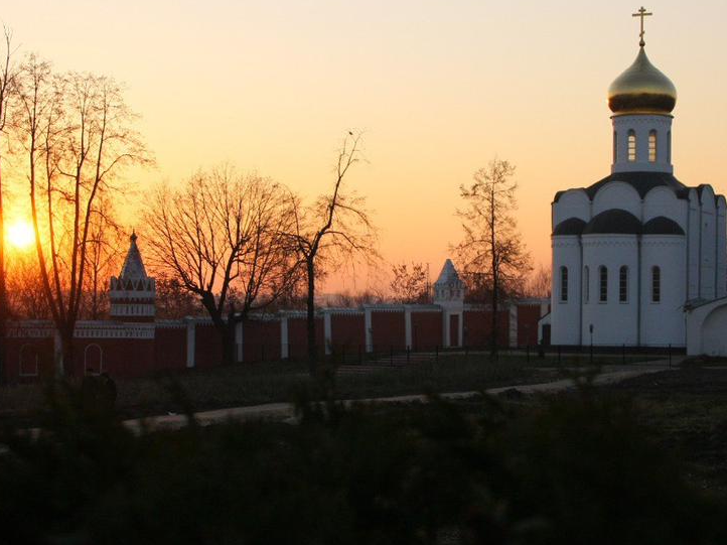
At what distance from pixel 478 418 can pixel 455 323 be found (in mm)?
46292

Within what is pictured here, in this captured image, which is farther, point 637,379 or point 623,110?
point 623,110

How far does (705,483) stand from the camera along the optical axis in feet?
36.4

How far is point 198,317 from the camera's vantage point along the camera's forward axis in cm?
4085

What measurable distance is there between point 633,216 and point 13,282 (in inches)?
1078

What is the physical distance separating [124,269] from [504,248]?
502 inches

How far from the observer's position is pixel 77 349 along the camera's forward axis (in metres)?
35.1

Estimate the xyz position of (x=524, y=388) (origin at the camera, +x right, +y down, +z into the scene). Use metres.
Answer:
(3.64, 2.63, 25.25)

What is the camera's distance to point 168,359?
37.9m

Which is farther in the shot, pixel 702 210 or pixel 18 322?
pixel 702 210

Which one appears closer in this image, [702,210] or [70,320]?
[70,320]

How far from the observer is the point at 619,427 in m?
4.17

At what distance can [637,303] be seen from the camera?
41909mm

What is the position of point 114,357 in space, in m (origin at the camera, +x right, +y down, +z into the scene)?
(-7.87, 2.67, 35.68)

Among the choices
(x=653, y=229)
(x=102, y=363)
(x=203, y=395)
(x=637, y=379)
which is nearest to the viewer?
(x=203, y=395)

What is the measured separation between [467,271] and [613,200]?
325 inches

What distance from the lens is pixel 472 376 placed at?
2833cm

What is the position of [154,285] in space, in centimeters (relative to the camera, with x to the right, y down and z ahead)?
(-683, 43, 3686)

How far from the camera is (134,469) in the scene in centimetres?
430

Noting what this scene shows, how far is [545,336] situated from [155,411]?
32.3 m

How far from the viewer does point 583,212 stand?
44417mm

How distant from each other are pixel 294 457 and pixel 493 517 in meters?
1.00

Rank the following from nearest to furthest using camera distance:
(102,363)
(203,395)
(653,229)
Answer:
(203,395), (102,363), (653,229)
